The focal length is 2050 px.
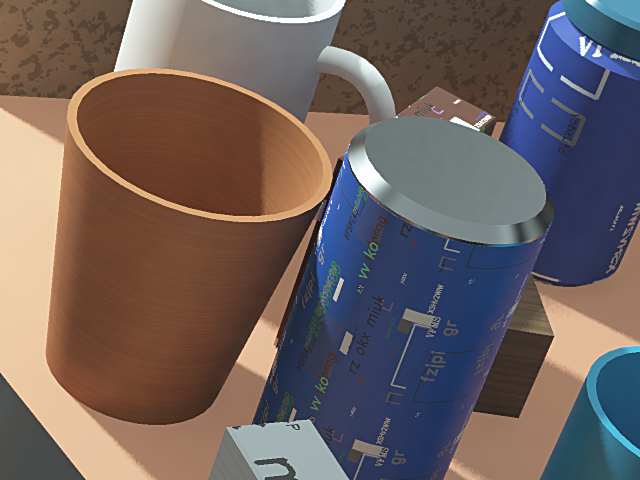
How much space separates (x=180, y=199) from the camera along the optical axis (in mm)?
703

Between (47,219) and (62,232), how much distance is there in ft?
0.348

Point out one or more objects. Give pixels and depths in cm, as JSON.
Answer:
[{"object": "can", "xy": [407, 295], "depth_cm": 60.9}]

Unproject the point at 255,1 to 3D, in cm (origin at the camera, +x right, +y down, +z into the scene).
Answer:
(-2.5, -9.1, 78.3)

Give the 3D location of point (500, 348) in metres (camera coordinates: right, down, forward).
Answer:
(0.063, 0.038, 0.720)

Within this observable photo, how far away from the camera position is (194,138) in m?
0.694

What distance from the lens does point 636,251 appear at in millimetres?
865

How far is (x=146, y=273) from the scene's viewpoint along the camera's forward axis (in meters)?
0.633

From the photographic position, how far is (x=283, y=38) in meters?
0.718

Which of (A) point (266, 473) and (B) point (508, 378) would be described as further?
(B) point (508, 378)

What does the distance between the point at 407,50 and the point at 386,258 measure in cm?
28.9

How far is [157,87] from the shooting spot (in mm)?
682

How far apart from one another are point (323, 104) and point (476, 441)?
0.214 m

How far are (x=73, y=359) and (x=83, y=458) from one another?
0.113 ft

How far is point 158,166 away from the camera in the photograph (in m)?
0.697

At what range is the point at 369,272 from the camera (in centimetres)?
61.2

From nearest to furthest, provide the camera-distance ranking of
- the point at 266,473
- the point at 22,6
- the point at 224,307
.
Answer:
the point at 266,473 → the point at 224,307 → the point at 22,6

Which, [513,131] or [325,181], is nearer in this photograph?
[325,181]
